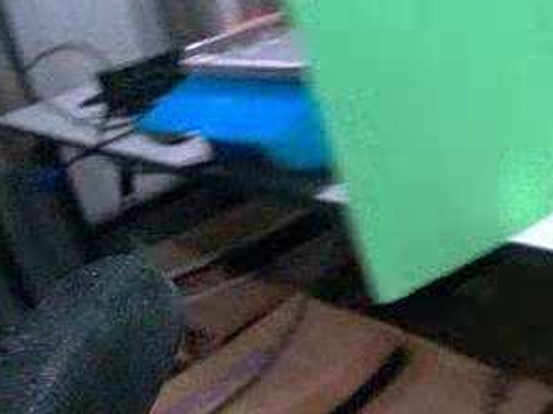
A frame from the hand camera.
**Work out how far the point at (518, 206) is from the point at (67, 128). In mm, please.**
Around 651 mm

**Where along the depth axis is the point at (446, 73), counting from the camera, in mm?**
Around 404 mm

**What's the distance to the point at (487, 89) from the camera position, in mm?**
Around 419 mm

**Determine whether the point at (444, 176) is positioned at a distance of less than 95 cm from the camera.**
Yes

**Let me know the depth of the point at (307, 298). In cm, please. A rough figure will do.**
Around 69 cm

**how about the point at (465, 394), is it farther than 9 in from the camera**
Yes

